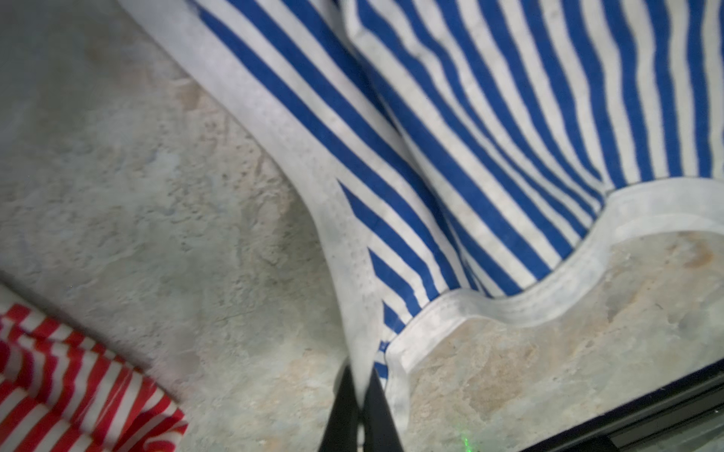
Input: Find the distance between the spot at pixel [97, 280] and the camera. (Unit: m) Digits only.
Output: 0.095
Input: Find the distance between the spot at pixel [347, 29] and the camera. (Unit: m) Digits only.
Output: 0.065
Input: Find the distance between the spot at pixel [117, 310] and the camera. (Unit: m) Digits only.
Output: 0.102
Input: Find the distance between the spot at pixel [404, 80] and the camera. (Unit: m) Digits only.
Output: 0.070
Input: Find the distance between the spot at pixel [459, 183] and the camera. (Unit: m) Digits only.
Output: 0.079
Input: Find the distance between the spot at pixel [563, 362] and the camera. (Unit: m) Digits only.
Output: 0.144
